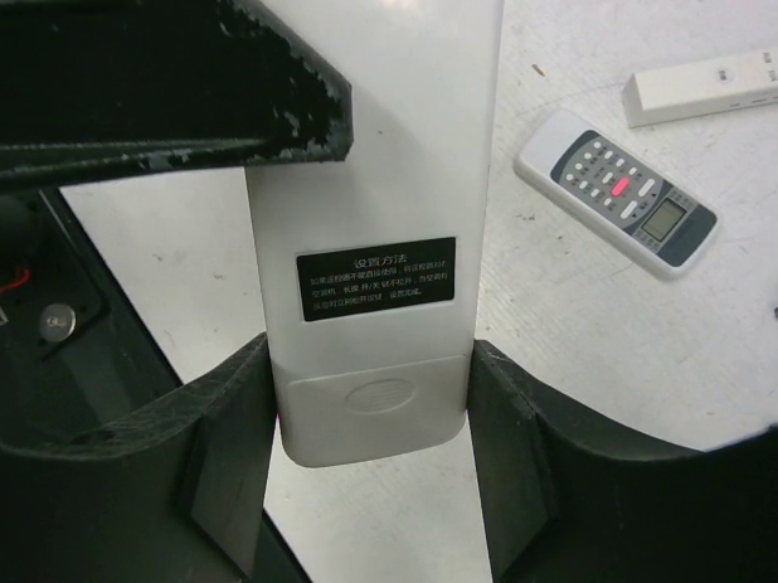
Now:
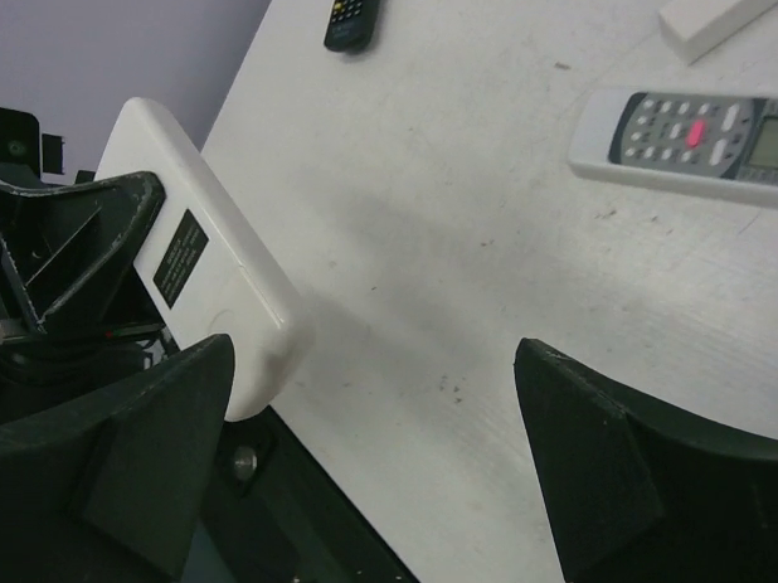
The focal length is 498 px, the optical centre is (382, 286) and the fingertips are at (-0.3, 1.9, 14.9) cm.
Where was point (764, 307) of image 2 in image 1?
[606, 335]
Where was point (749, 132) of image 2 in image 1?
[653, 205]
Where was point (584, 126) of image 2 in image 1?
[541, 136]
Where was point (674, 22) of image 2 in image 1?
[641, 89]
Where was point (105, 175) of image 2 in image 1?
out of view
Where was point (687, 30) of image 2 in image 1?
[648, 102]
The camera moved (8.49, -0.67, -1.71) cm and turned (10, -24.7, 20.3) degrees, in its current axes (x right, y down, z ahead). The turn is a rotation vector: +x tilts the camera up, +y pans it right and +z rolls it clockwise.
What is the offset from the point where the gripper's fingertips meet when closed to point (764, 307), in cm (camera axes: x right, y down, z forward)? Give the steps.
Same point in image 1: (606, 335)
Lens distortion: small
Without the rotation = (606, 335) rotated by (-10, 24.7, -20.3) degrees = (984, 296)
Disparity in x = 984 - 764 = 220 px
Pixels from centre = 984 - 382 = 602 px
Depth = (focal length · move right - pixels from centre · move ahead) / disparity = (498 · 8.49 - 602 · (-1.71)) / 220 = (4228.02 - (-1029.42)) / 220 = 5257.44 / 220 = 23.9 cm
Right of the camera ≈ 18.6 cm
Down from the camera ≈ 1.0 cm
From the fingertips = (right, down, depth) - fingertips = (18.6, 1.0, 23.9) - (-0.3, 1.9, 14.9) = (18.9, -0.9, 9.0) cm
Between the fingers? no
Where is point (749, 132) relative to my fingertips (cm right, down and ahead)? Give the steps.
Same point in image 1: (653, 205)
Lens distortion: small
Without the rotation = (653, 205) rotated by (-10, 24.7, -20.3) degrees = (963, 107)
Disparity in x = 963 - 749 = 214 px
Pixels from centre = 963 - 382 = 581 px
Depth = (focal length · move right - pixels from centre · move ahead) / disparity = (498 · 8.49 - 581 · (-1.71)) / 214 = (4228.02 - (-993.51)) / 214 = 5221.53 / 214 = 24.4 cm
Right of the camera ≈ 18.3 cm
Down from the camera ≈ -7.7 cm
From the fingertips = (right, down, depth) - fingertips = (18.3, -7.7, 24.4) - (-0.3, 1.9, 14.9) = (18.6, -9.6, 9.5) cm
Between the fingers? no
